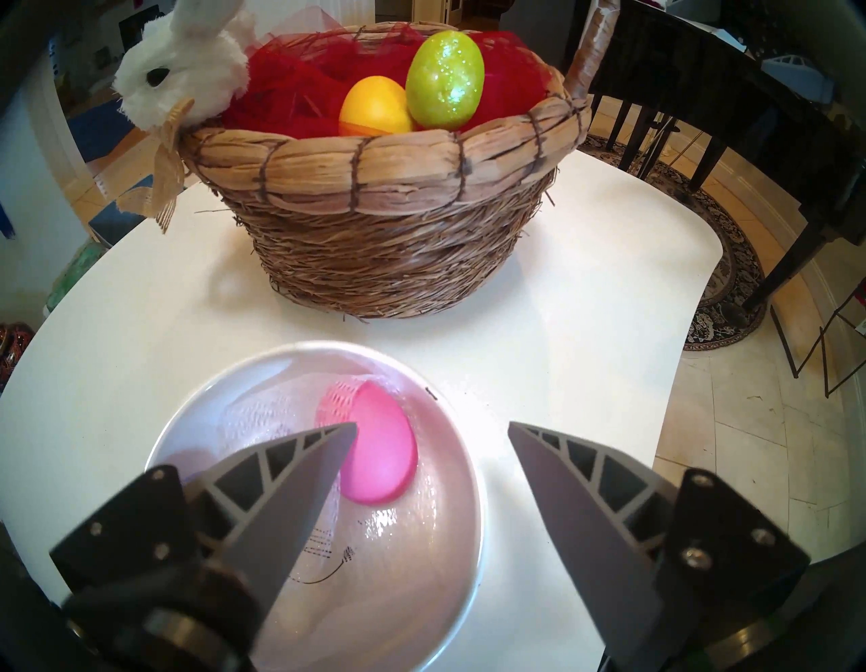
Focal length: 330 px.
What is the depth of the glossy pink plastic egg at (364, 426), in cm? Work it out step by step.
Physical span ≈ 5.5 cm
Endpoints: (346, 379), (392, 501)
Span in the image = √((392 − 346)² + (501 − 379)²) = 130 px
Distance = focal length × physical span ÷ span in the image = 330 × 5.5 ÷ 130 = 14.0 cm
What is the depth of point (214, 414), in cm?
14.4
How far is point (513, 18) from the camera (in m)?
1.01
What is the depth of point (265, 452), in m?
0.09
